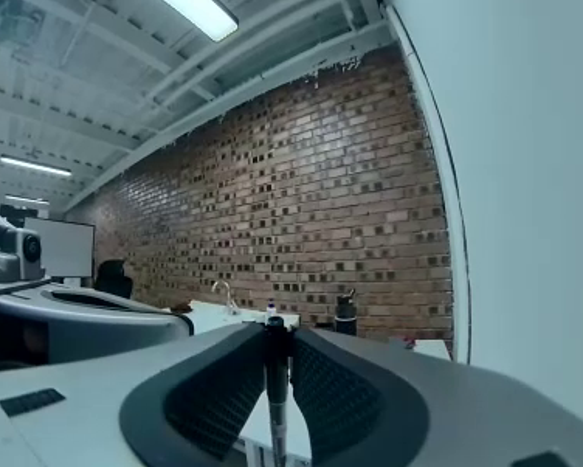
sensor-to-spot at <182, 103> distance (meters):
2.17
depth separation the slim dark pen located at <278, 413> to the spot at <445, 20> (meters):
0.19
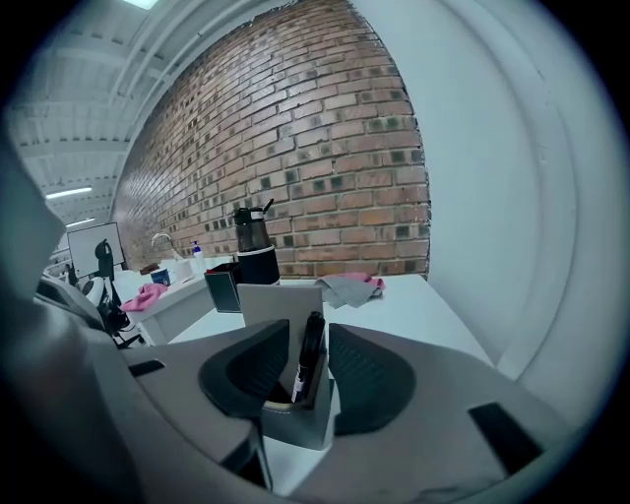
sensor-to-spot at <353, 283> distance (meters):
0.36
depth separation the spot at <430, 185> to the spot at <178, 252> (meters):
0.51
